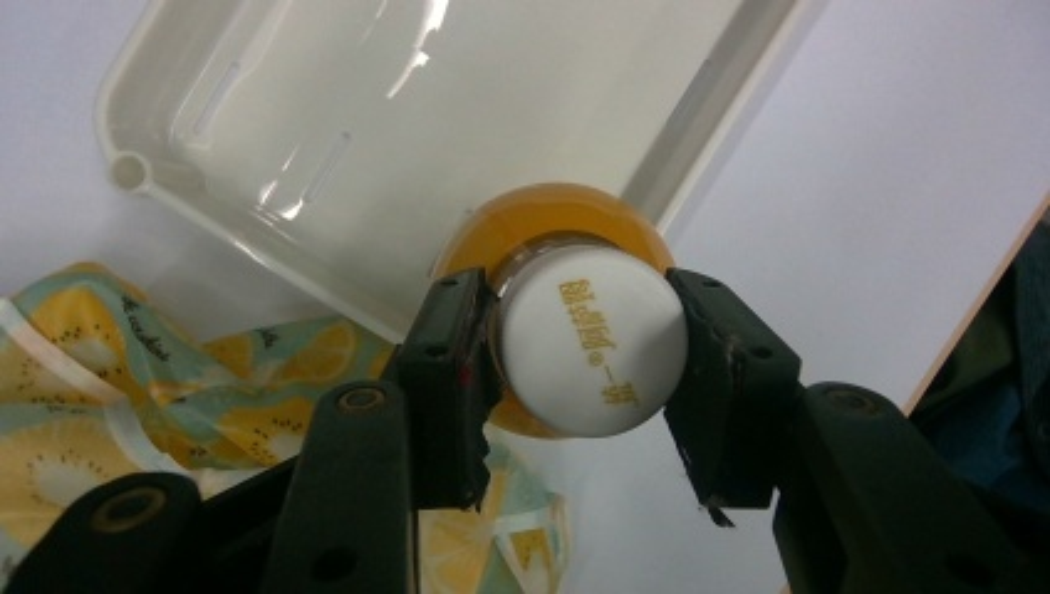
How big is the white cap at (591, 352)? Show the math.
Physical span ≈ 3.1 cm
Edges: (586, 434), (599, 248)
Span in the image = √((599 − 586)² + (434 − 248)²) = 186 px
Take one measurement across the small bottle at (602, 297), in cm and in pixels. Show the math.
Physical span ≈ 3.1 cm
Edges: (490, 340), (664, 274)
Span in the image = √((664 − 490)² + (340 − 274)²) = 186 px
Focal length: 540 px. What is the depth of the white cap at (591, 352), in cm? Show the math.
Distance from the camera = focal length × physical span / span in the image = 540 × 3.1 / 186 = 9.0 cm
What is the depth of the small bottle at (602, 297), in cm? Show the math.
Distance from the camera = focal length × physical span / span in the image = 540 × 3.1 / 186 = 9.0 cm
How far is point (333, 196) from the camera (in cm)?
23.7
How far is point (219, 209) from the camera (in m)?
0.219
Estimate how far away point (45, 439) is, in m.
0.159
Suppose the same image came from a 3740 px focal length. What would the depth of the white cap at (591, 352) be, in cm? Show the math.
Distance from the camera = focal length × physical span / span in the image = 3740 × 3.1 / 186 = 62.3 cm
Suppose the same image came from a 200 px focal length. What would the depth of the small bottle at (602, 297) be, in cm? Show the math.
Distance from the camera = focal length × physical span / span in the image = 200 × 3.1 / 186 = 3.3 cm
